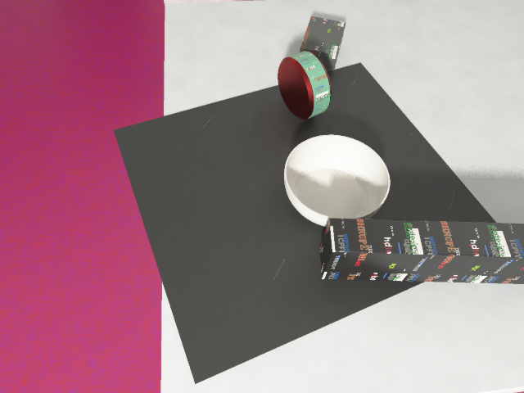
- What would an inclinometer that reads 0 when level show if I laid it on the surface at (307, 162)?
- 54°
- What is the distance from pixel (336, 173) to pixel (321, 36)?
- 248 mm
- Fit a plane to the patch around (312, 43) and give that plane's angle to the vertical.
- 90°
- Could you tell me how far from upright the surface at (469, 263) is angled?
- 0°
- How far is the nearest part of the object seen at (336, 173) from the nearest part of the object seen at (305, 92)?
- 52 mm
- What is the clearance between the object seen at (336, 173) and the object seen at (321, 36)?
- 180 mm
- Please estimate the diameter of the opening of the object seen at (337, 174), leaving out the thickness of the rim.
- 116 mm
